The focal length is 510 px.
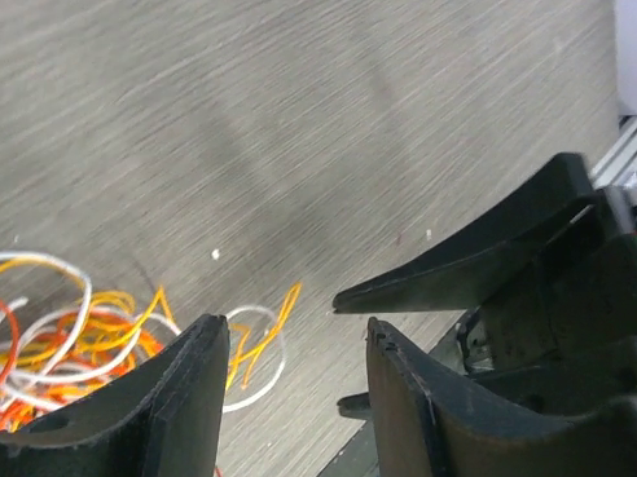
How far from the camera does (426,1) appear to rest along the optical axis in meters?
0.347

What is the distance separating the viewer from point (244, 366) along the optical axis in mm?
296

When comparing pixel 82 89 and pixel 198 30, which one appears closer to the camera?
pixel 82 89

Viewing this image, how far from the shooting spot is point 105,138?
0.736 ft

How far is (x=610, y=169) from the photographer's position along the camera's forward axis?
1.996 ft

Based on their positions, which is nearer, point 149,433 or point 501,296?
point 149,433

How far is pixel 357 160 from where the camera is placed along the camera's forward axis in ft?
1.083

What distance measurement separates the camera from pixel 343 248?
0.334 metres

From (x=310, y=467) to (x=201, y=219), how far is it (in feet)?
0.655

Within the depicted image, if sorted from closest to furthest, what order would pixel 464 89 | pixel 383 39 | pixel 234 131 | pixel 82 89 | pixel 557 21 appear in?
pixel 82 89 → pixel 234 131 → pixel 383 39 → pixel 464 89 → pixel 557 21

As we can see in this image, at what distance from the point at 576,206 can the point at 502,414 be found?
13.4cm

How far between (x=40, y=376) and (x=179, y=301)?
0.084 metres

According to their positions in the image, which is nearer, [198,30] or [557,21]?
[198,30]

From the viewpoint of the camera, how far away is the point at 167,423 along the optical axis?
7.9cm

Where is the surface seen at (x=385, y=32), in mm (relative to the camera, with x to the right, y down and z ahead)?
(42, -129, 327)

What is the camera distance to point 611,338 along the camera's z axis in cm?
17.6

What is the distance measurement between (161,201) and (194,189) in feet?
0.062

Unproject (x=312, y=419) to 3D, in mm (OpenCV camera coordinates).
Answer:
(-4, 124, 342)

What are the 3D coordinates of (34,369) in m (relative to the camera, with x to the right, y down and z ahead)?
(-0.116, 0.053, 0.201)

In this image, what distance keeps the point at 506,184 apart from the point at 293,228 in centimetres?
24.2

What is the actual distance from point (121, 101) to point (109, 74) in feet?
0.039

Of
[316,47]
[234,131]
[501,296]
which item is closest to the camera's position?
[501,296]

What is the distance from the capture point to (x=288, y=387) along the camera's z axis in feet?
1.057
